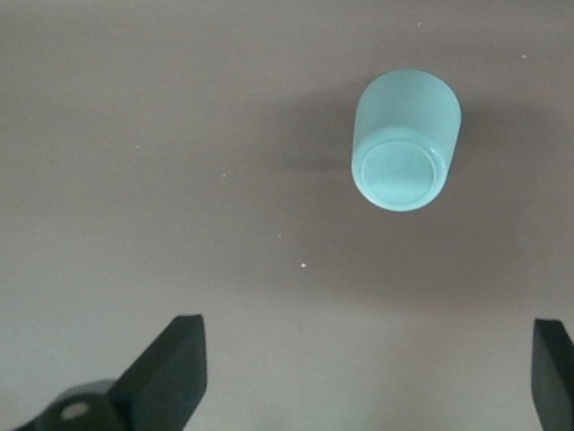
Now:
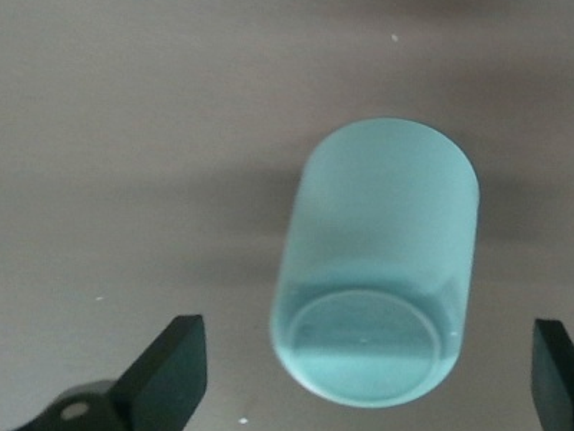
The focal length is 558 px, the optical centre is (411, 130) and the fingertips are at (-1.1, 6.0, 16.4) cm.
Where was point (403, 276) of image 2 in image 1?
[420, 137]
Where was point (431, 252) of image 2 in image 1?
[436, 134]
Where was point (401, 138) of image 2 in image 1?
[418, 80]
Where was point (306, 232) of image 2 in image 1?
[366, 121]
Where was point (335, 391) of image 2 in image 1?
[381, 200]
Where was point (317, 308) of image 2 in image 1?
[377, 150]
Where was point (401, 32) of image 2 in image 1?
[422, 20]
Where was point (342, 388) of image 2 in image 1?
[384, 197]
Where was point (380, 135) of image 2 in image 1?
[408, 77]
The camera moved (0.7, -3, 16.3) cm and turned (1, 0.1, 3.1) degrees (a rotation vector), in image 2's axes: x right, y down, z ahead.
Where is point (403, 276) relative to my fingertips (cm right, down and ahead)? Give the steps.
Match in image 1: (420, 137)
Lens distortion: small
Corrected for the turn = (420, 137) rotated by (-1, -0.1, -3.1) degrees = (420, 146)
Parallax in y = 146 - 276 = -130 px
Pixels from centre = 146 - 130 = 16 px
Depth = (focal length * move down - pixels from centre * move ahead) / parallax = (558 * (-3) - 16 * 16.3) / (-130) = (-1674 - 260.8) / (-130) = -1934.8 / (-130) = 14.9 cm
Right of the camera = (x - centre x) * depth / focal length = (403 - 411) * 14.9 / 558 = -0.2 cm
Down from the camera = (y - centre y) * depth / focal length = (276 - 130) * 14.9 / 558 = 3.9 cm
From the fingertips = (right, down, depth) - fingertips = (-0.2, 3.9, 14.9) - (-1.1, 6.0, 16.4) = (0.9, -2.1, -1.5) cm
Is that point where the fingertips would close? no
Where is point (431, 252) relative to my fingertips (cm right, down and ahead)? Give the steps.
Match in image 1: (436, 134)
Lens distortion: small
Corrected for the turn = (436, 134) rotated by (-1, -0.1, -3.1) degrees = (435, 142)
Parallax in y = 142 - 252 = -110 px
Pixels from centre = 142 - 130 = 12 px
Depth = (focal length * move down - pixels from centre * move ahead) / parallax = (558 * (-3) - 12 * 16.3) / (-110) = (-1674 - 195.6) / (-110) = -1869.6 / (-110) = 17.0 cm
Right of the camera = (x - centre x) * depth / focal length = (431 - 411) * 17.0 / 558 = 0.6 cm
Down from the camera = (y - centre y) * depth / focal length = (252 - 130) * 17.0 / 558 = 3.7 cm
From the fingertips = (right, down, depth) - fingertips = (0.6, 3.7, 17.0) - (-1.1, 6.0, 16.4) = (1.7, -2.3, 0.6) cm
Is that point where the fingertips would close? no
